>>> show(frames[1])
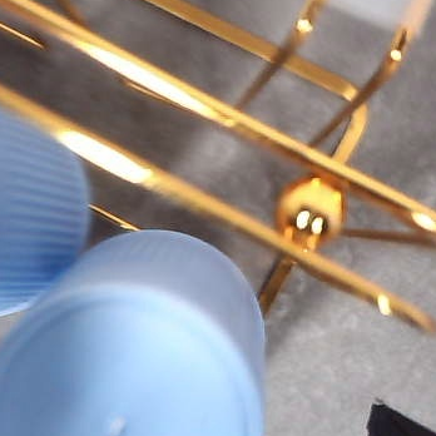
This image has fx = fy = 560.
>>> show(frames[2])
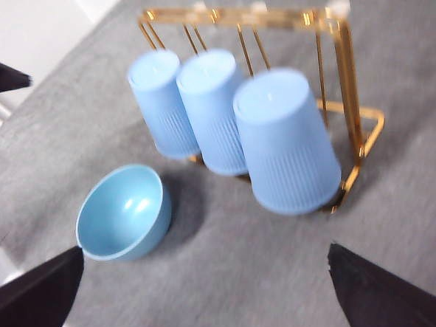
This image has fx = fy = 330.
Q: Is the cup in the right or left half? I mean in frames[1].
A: left
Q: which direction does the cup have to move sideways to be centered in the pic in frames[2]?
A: left
